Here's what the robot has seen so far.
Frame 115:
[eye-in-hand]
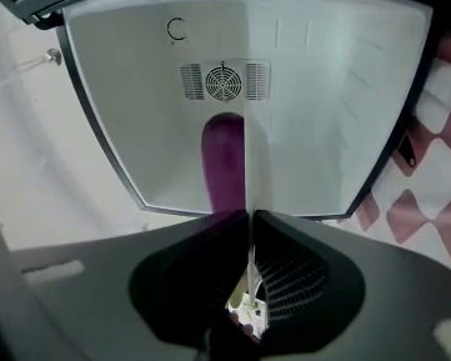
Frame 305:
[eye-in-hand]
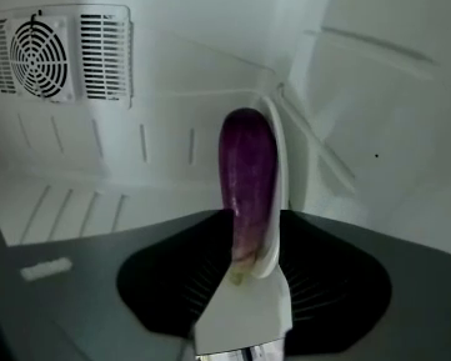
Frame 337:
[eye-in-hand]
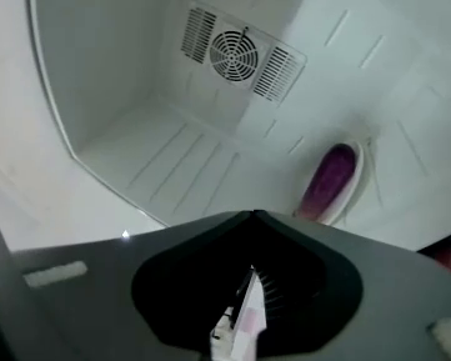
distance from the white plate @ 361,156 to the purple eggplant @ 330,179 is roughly 57 mm
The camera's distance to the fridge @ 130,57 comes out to 240 mm.
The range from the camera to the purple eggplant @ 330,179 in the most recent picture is 246 mm.
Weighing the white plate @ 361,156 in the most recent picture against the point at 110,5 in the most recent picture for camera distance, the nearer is the point at 110,5 in the most recent picture.
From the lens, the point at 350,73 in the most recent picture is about 199 mm away.
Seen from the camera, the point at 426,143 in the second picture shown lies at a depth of 50 mm.
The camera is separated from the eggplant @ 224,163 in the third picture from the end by 140 mm.
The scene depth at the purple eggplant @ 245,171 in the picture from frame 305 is 140 mm.
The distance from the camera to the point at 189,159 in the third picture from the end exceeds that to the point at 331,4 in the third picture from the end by 285 mm.
